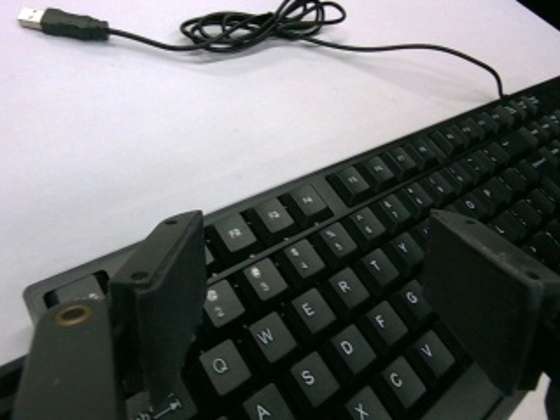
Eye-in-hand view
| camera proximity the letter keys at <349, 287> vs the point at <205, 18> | The letter keys at <349, 287>. |
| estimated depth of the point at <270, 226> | 15.5 centimetres. |
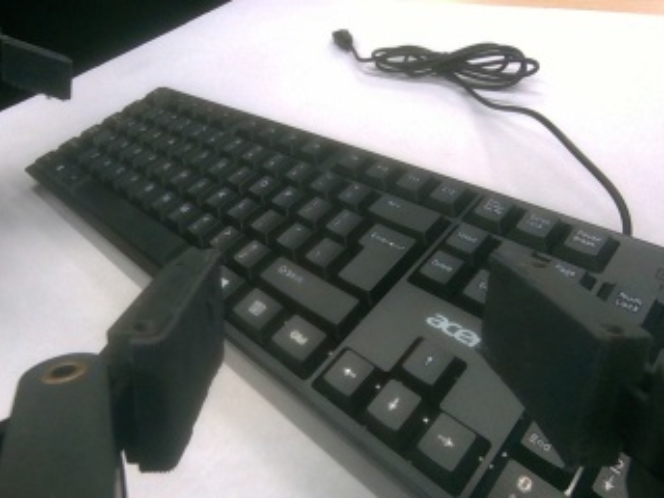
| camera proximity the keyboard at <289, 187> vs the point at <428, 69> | The keyboard at <289, 187>. |
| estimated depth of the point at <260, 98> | 37.1 centimetres. |
